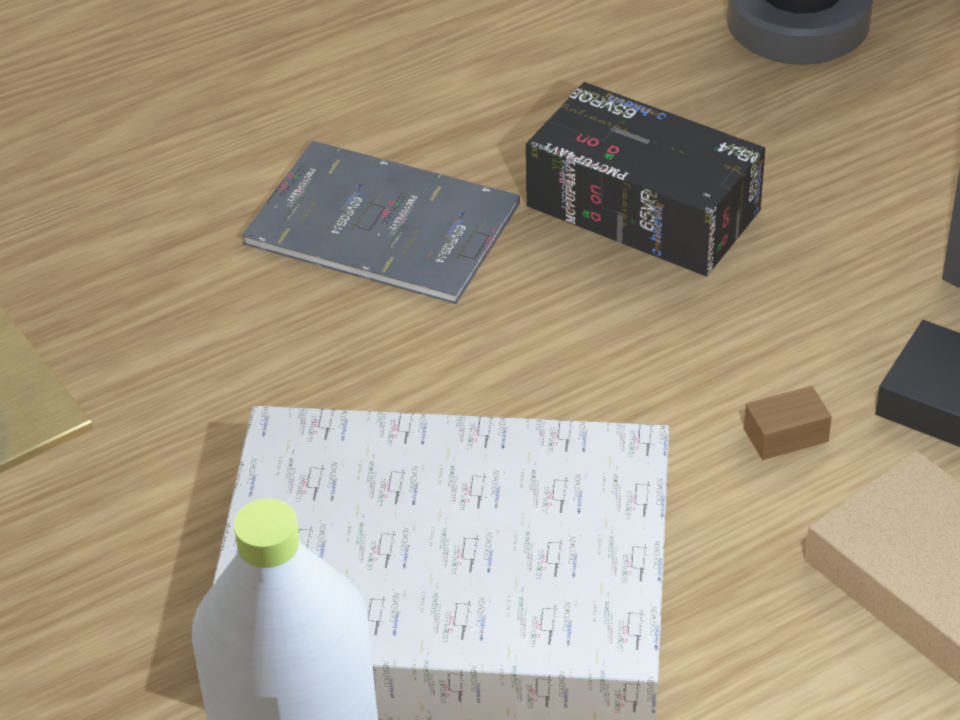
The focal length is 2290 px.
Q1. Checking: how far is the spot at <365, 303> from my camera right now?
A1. 164 cm

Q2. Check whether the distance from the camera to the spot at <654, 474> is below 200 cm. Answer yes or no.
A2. yes

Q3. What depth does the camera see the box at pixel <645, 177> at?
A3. 164 cm

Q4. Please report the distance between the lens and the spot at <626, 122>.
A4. 168 cm

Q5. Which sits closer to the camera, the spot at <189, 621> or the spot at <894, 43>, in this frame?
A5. the spot at <189, 621>

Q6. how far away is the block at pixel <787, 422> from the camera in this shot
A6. 151 cm

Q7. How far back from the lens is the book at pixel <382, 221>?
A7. 169 cm

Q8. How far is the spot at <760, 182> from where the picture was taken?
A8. 168 cm

